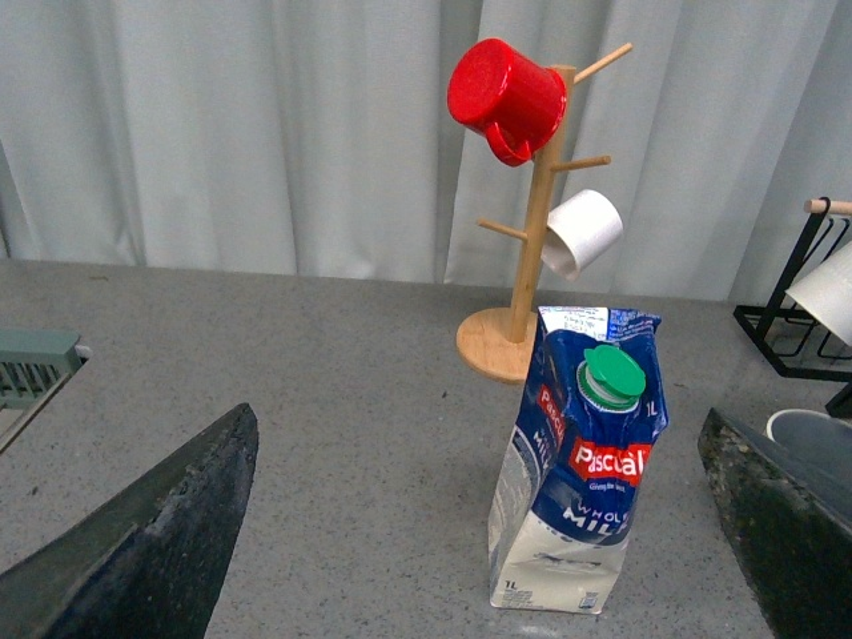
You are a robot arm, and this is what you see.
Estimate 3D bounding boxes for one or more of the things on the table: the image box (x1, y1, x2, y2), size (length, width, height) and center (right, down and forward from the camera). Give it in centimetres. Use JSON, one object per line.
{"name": "blue milk carton", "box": [489, 308, 668, 614], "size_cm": [8.2, 6.9, 19.9], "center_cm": [8.2, 10.1, 30.7]}

